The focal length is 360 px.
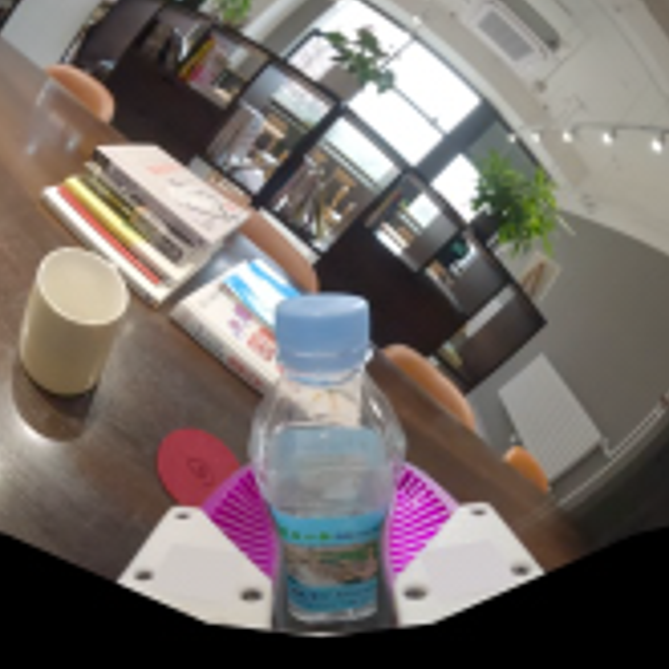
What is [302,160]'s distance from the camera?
1348 millimetres

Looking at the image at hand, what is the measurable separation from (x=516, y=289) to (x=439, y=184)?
4655mm

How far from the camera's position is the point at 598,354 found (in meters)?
2.95

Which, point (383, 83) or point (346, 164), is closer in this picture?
point (383, 83)

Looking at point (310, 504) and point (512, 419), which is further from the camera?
point (512, 419)

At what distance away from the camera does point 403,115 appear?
196.64 inches

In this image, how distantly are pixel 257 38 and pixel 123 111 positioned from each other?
186.54 inches

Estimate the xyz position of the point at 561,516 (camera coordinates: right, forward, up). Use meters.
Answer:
(0.943, 1.079, -0.768)

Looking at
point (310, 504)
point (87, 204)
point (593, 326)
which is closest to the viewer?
point (310, 504)

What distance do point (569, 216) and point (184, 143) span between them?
5.55 metres

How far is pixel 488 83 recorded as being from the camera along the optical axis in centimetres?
416.4

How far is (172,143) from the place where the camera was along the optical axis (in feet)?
4.33

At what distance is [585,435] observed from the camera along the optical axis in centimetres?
252.4

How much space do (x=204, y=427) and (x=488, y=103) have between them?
6.67 metres

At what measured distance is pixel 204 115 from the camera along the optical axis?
1.26 m

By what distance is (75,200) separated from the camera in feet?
1.14

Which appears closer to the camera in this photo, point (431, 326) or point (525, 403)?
point (431, 326)

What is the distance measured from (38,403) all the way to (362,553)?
262 mm

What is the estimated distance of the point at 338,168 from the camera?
4.91 meters

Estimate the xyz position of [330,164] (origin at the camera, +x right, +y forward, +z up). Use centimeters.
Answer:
(-4.5, 488.3, 254.0)

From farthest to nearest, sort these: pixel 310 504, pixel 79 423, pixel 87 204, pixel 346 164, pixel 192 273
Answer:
pixel 346 164, pixel 192 273, pixel 87 204, pixel 79 423, pixel 310 504

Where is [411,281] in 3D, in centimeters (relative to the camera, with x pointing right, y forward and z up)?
(35.3, 158.3, 23.8)

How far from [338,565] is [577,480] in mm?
3381
